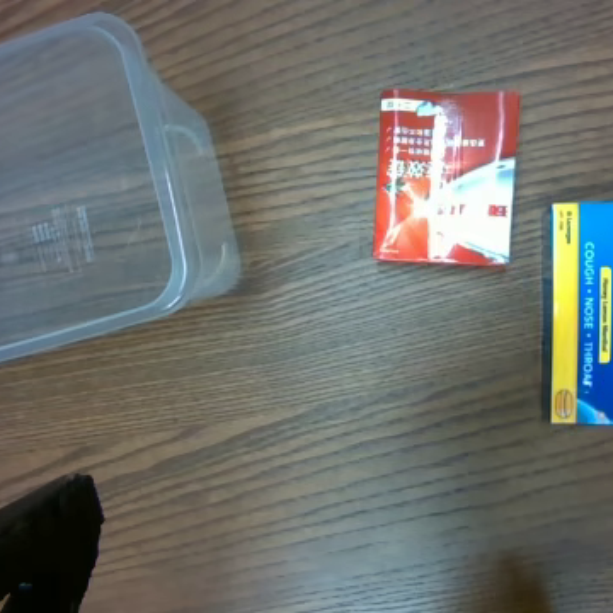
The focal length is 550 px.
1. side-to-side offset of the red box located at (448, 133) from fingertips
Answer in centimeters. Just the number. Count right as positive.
4.6
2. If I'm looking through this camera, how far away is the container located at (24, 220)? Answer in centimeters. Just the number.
35.1
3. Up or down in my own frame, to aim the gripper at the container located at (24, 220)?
down
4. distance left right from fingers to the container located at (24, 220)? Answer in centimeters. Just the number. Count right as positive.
-21.3
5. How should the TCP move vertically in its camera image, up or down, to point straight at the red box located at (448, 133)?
up
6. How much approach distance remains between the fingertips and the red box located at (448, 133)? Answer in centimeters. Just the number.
22.0
